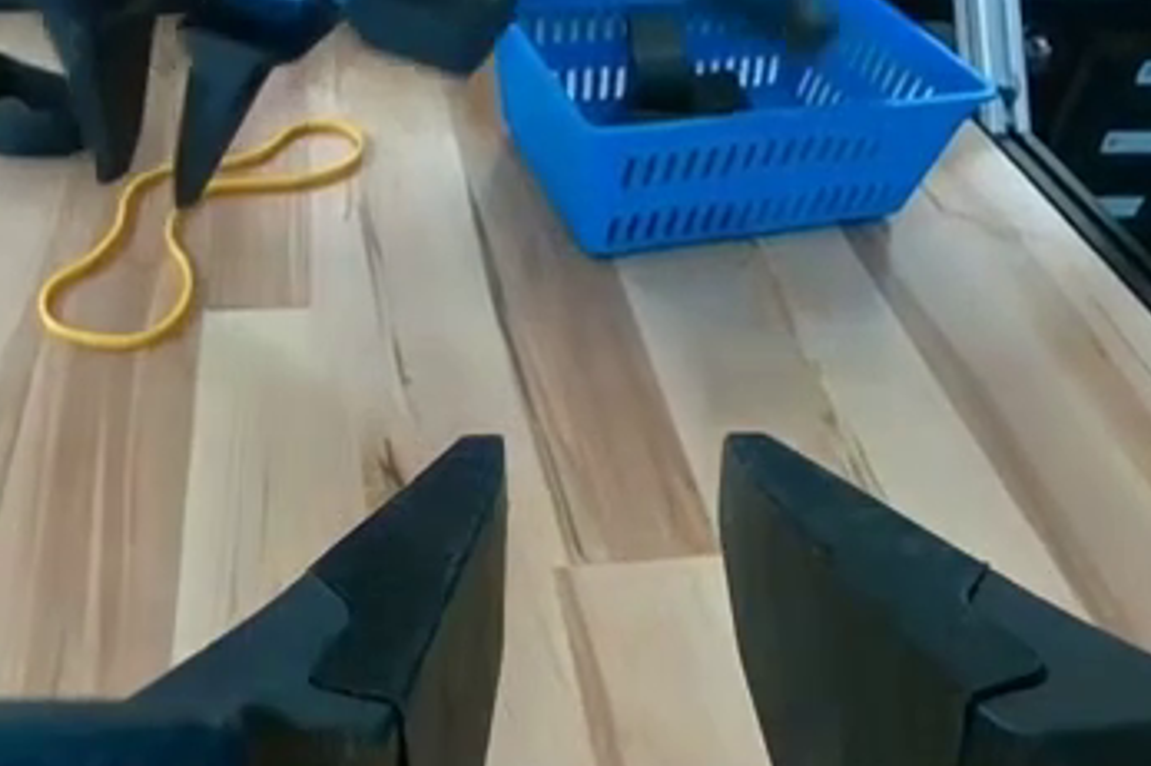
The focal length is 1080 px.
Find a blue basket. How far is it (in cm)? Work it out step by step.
Pixel: (811, 160)
Endpoints: (507, 115), (988, 96)
Apparent size = sqrt((988 - 507)^2 + (115 - 96)^2) = 481 px
Real size: about 16.3 cm
Depth = focal length * real size / apparent size = 1080 * 16.3 / 481 = 36.6 cm
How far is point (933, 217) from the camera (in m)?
0.398
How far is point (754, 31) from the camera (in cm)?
43.7
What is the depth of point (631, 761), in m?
0.226
